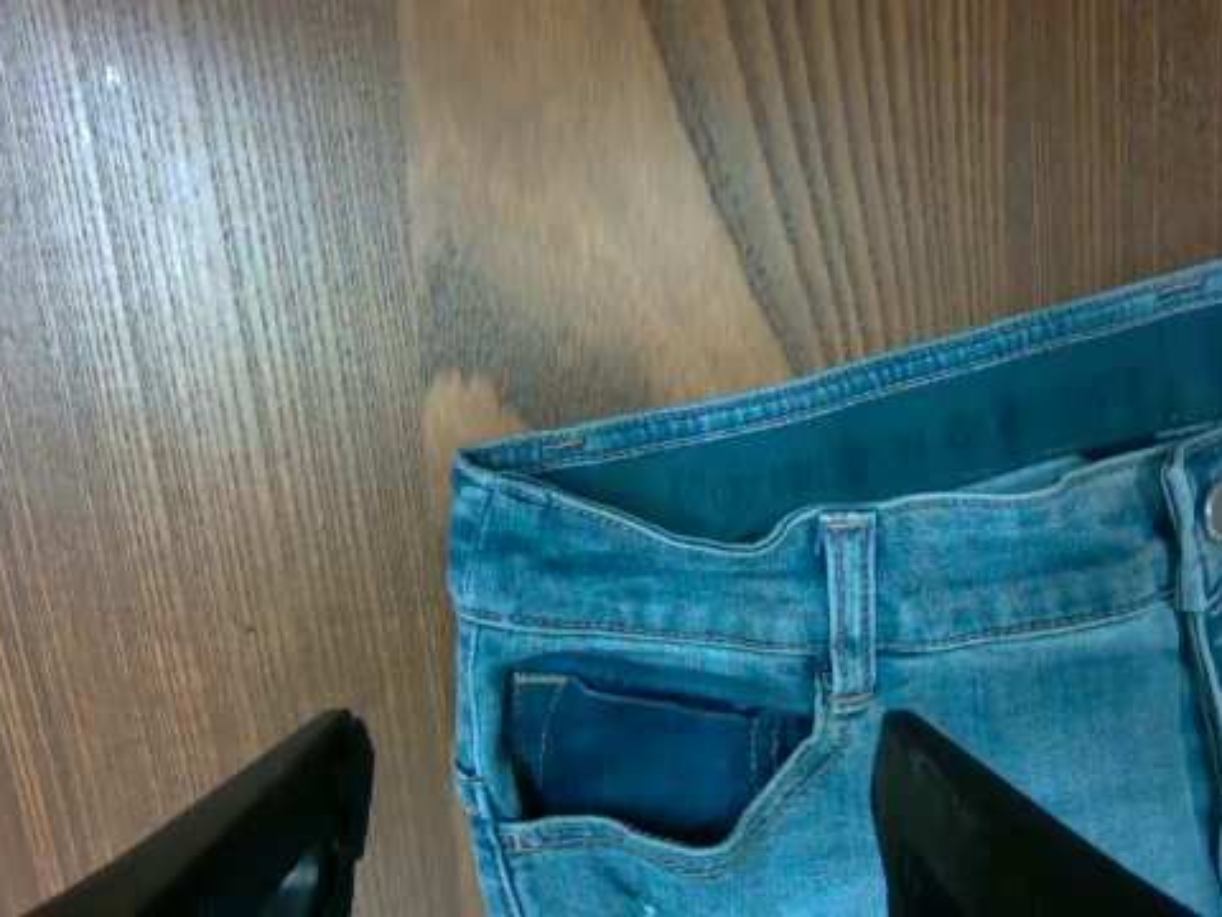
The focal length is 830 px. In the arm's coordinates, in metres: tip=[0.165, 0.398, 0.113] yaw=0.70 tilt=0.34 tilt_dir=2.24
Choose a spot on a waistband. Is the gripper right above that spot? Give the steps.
Waistband: pixel (637, 520)
Where the gripper would land: (616, 542)
Error right in the image ~ 0.006 m
Error up in the image ~ 0.005 m
Image right, in the arm's axes = (cos(yaw), sin(yaw)) = (cos(0.70), sin(0.70)) = (0.765, 0.644)
Image up, in the arm's axes = (-sin(yaw), cos(yaw)) = (-0.644, 0.765)
Move = error right * image right + error up * image up = 0.006 * (0.765, 0.644) + 0.005 * (-0.644, 0.765) = (0.001, 0.008) m
New position = tip + move = (0.165, 0.398) + (0.001, 0.008) = (0.166, 0.406) m
Distance to move = sqrt(0.001**2 + 0.008**2) = 0.008 m
Lined up (within 0.02 m)? 0.008 < 0.02, so yes
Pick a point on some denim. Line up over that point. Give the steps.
Denim: pixel (897, 533)
Where the gripper would land: (616, 542)
Error right in the image ~ 0.071 m
Error up in the image ~ 0.003 m
Image right, in the arm's axes = (cos(yaw), sin(yaw)) = (cos(0.70), sin(0.70)) = (0.765, 0.644)
Image up, in the arm's axes = (-sin(yaw), cos(yaw)) = (-0.644, 0.765)
Move = error right * image right + error up * image up = 0.071 * (0.765, 0.644) + 0.003 * (-0.644, 0.765) = (0.052, 0.048) m
New position = tip + move = (0.165, 0.398) + (0.052, 0.048) = (0.217, 0.446) m
Distance to move = sqrt(0.052**2 + 0.048**2) = 0.071 m
Already lined up (within 0.02 m)? 0.071 >= 0.02, so no
